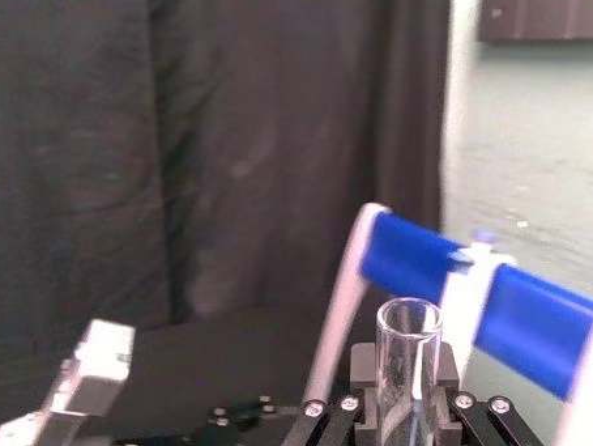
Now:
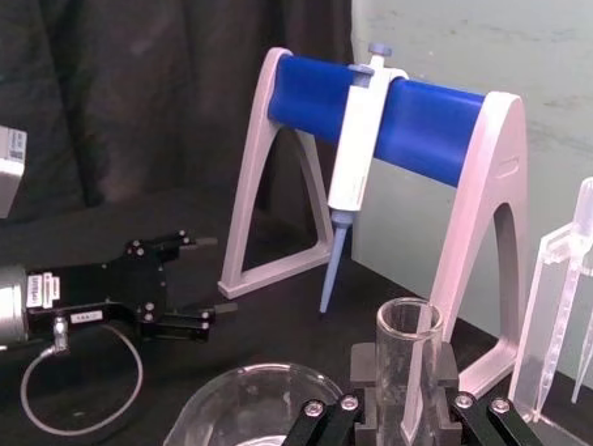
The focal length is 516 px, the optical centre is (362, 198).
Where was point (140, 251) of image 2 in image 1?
[221, 422]
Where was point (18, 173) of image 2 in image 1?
[121, 376]
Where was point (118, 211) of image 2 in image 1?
[201, 330]
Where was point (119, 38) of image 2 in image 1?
[222, 167]
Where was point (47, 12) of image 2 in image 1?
[162, 145]
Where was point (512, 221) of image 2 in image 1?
out of view
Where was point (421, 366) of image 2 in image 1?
moved
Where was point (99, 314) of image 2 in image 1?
out of view
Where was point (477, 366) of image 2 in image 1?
out of view
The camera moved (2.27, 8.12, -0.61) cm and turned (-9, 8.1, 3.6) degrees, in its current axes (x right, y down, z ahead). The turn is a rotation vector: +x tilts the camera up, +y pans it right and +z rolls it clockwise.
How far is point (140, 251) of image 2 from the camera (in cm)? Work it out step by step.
Match in image 1: (221, 422)
Lens distortion: small
Corrected for the turn = (221, 422) rotated by (9, -8.1, -3.6) degrees = (161, 349)
Shift in y = 349 - 251 = 98 px
Pixels from centre = 349 - 198 = 151 px
Depth = (focal length * move down - pixels from centre * move ahead) / shift = (516 * 8.12 - 151 * (-0.61)) / 98 = (4189.92 - (-92.11)) / 98 = 4282.03 / 98 = 43.7 cm
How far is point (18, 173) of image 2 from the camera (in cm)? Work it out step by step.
Match in image 1: (121, 376)
Lens distortion: small
Corrected for the turn = (121, 376) rotated by (9, -8.1, -3.6) degrees = (49, 317)
Shift in y = 317 - 173 = 144 px
Pixels from centre = 317 - 198 = 119 px
Depth = (focal length * move down - pixels from centre * move ahead) / shift = (516 * 8.12 - 119 * (-0.61)) / 144 = (4189.92 - (-72.59)) / 144 = 4262.51 / 144 = 29.6 cm
